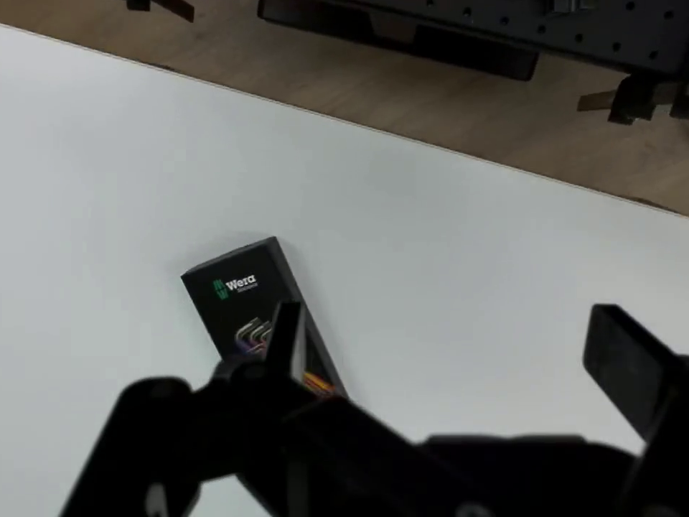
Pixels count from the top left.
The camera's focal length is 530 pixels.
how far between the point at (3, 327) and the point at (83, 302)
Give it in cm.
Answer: ~10.1 cm
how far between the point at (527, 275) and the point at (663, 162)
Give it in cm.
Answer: ~90.9 cm
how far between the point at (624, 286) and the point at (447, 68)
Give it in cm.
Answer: ~81.2 cm
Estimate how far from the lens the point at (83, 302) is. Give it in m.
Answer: The point at (83, 302) sits about 0.567 m away.
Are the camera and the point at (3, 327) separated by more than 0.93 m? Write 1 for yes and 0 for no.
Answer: 0
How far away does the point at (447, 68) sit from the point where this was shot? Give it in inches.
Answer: It's 46.6 in away.
